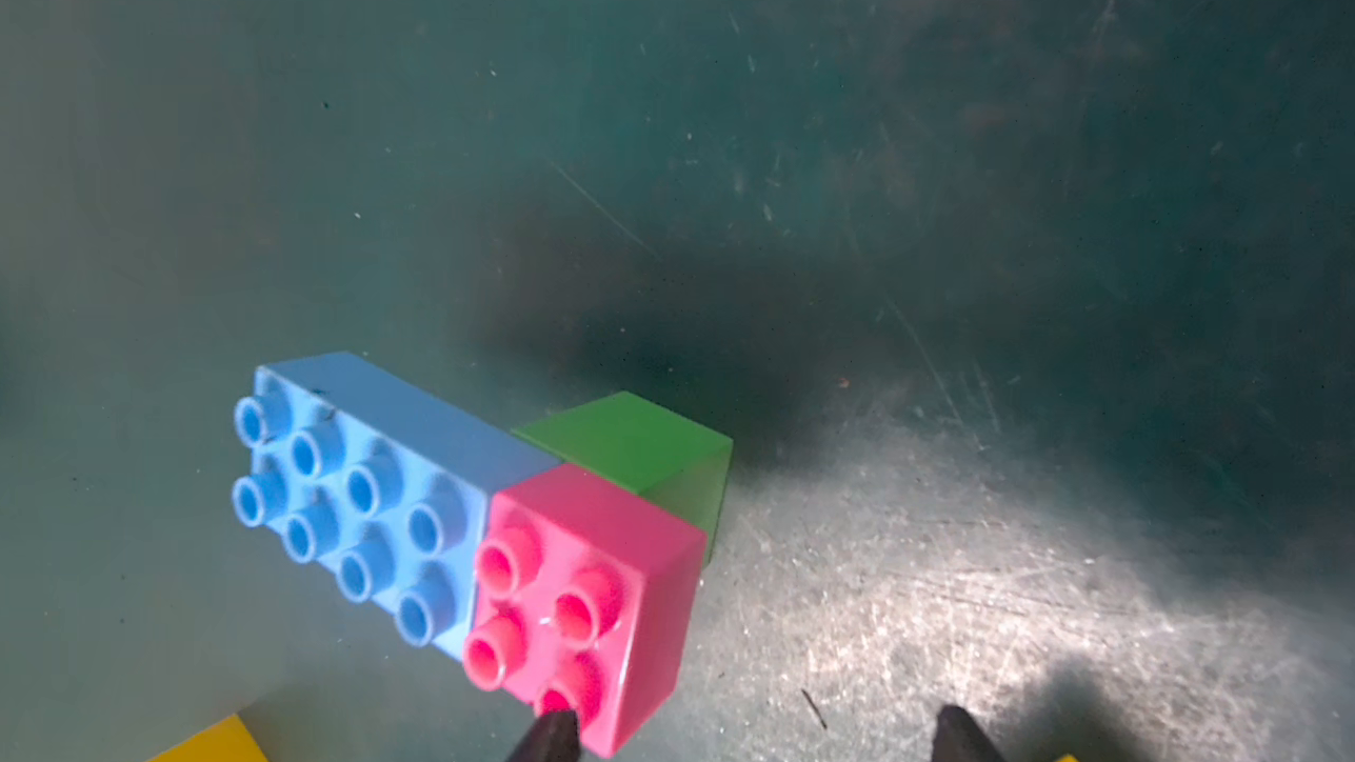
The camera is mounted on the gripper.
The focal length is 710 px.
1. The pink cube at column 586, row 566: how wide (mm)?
37 millimeters.
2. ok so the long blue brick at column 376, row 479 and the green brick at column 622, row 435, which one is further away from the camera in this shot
The green brick.
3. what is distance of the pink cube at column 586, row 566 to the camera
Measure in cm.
11.1 centimeters.
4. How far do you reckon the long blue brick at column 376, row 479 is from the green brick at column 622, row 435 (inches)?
1.9 inches.
